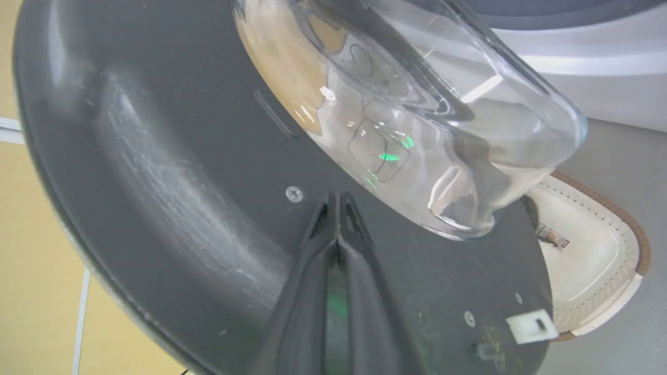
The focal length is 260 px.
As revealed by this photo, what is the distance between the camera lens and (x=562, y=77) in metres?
0.334

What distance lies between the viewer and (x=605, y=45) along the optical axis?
0.258 m

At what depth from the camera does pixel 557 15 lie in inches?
9.89

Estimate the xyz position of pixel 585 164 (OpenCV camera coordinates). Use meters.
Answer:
(0.471, -0.036, 0.460)

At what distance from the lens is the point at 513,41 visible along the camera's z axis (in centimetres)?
31.4

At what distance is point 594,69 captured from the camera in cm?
29.0

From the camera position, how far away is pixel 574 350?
432mm

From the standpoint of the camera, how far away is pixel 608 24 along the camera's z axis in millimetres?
232

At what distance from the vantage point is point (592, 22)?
0.782 feet

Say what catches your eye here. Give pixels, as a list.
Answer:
- screw [295,194]
- bulging glass bowl [417,120]
